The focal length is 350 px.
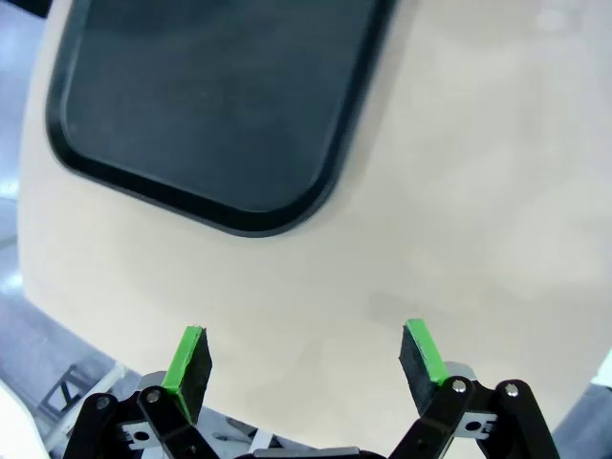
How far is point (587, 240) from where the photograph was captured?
0.188 metres

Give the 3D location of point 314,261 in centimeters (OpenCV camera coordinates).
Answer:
(0.6, 1.8, 23.3)

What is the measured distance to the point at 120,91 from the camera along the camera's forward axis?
0.226 meters

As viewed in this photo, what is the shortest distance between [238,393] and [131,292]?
129 mm

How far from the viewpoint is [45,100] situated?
24.9cm

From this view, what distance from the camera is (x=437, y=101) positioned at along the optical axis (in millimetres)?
191

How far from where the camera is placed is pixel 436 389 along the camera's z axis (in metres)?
0.099

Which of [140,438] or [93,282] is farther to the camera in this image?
[93,282]

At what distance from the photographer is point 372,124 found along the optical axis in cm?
20.3

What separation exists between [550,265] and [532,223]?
3.6 cm

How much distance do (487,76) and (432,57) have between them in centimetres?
3.7

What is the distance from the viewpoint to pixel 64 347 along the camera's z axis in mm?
1645

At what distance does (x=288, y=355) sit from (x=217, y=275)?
0.081 meters

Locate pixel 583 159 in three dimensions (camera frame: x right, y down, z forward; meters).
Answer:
(0.189, -0.052, 0.176)

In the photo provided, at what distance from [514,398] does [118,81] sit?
304 mm

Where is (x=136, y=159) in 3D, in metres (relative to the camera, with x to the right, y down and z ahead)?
(-0.128, -0.057, 0.236)

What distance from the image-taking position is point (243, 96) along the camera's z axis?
20.9 cm

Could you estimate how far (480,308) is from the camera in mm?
218

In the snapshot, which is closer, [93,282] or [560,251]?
[560,251]

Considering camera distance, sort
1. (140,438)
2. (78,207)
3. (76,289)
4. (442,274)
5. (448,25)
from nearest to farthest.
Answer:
1. (140,438)
2. (448,25)
3. (442,274)
4. (78,207)
5. (76,289)

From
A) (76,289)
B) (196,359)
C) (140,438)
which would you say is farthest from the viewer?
(76,289)

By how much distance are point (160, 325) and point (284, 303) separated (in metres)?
0.119

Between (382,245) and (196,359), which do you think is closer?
(196,359)
